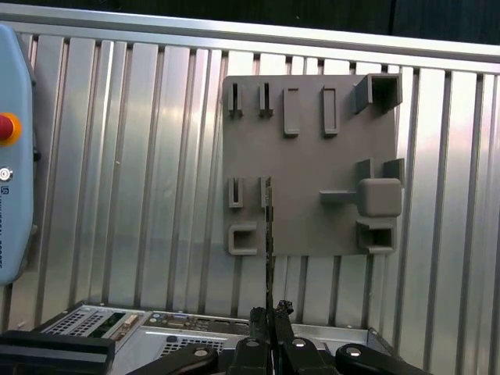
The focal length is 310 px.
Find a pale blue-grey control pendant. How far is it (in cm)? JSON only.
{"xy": [12, 187], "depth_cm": 33.6}
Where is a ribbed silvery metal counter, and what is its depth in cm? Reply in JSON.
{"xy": [141, 156], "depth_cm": 37.6}
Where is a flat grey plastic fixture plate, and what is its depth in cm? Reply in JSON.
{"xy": [312, 148], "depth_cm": 37.0}
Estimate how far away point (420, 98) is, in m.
0.379
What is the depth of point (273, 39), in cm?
38.3
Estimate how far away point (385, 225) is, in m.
0.332
